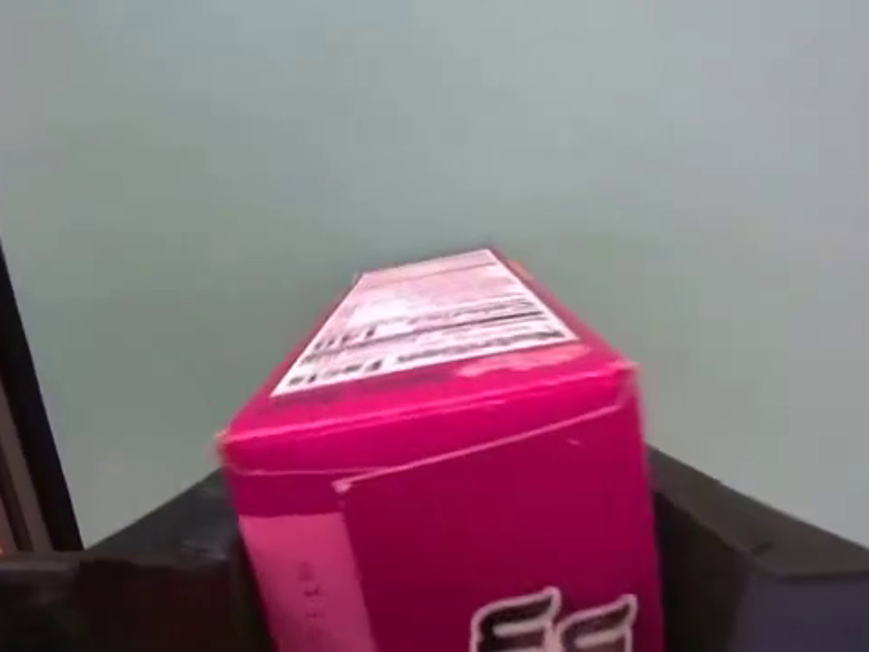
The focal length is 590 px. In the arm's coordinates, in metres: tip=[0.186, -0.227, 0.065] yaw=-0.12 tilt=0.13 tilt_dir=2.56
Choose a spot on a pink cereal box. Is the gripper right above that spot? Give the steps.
Pink cereal box: at (437, 453)
Where the gripper would land: (443, 434)
Error right in the picture ≈ 0.001 m
Error up in the picture ≈ 0.022 m, after correcting for the viewing angle (in raw pixels, the point is below the landing spot)
Picture right, in the arm's axes = (cos(yaw), sin(yaw)) = (cos(-0.12), sin(-0.12)) = (0.993, -0.120)
Picture up, in the arm's axes = (-sin(yaw), cos(yaw)) = (0.120, 0.993)
Move = error right * picture right + error up * picture up = 0.001 * (0.993, -0.120) + 0.022 * (0.120, 0.993) = (0.004, 0.022) m
New position = tip + move = (0.186, -0.227) + (0.004, 0.022) = (0.190, -0.205) m
Length of the move = sqrt(0.004^2 + 0.022^2) = 0.022 m
Lined up (within 0.02 m)? 0.022 >= 0.02, so no
